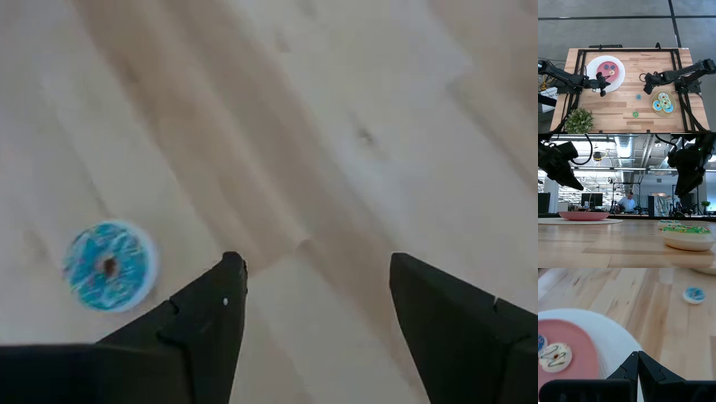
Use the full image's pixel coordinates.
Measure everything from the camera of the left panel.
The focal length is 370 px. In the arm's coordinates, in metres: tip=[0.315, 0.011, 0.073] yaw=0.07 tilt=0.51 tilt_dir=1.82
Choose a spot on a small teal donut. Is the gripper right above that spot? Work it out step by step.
Small teal donut: pixel (108, 266)
Spot straight below the gripper: (321, 264)
Gap right in the image: about -0.109 m
Gap up in the image: about 0.000 m
Image right, in the arm's axes = (cos(yaw), sin(yaw)) = (cos(0.07), sin(0.07)) = (0.998, 0.070)
Image up, in the arm's axes = (-sin(yaw), cos(yaw)) = (-0.070, 0.998)
Move = gap right * image right + gap up * image up = -0.109 * (0.998, 0.070) + 0.000 * (-0.070, 0.998) = (-0.109, -0.008) m
New position = tip + move = (0.315, 0.011) + (-0.109, -0.008) = (0.206, 0.003) m
Distance to move = sqrt((-0.109)^2 + (-0.008)^2) = 0.109 m
Lined up (within 0.02 m)? 0.109 >= 0.02, so no
